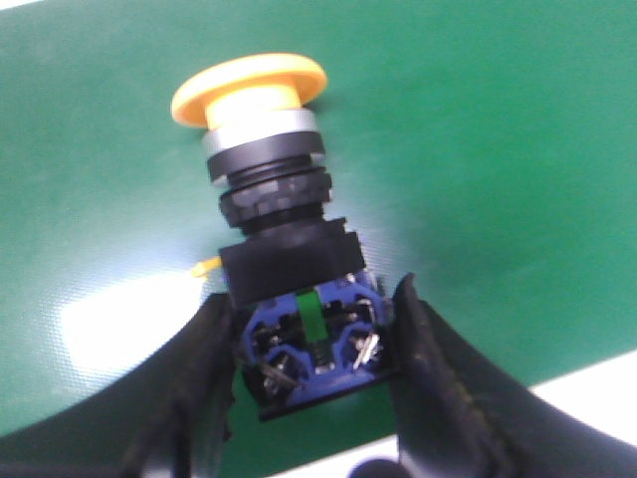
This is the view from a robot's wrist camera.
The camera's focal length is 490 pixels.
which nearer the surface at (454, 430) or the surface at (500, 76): surface at (454, 430)
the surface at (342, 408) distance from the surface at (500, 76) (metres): 0.112
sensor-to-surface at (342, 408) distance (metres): 0.140
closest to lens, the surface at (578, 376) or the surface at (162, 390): surface at (162, 390)
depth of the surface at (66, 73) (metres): 0.146
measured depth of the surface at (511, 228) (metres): 0.150
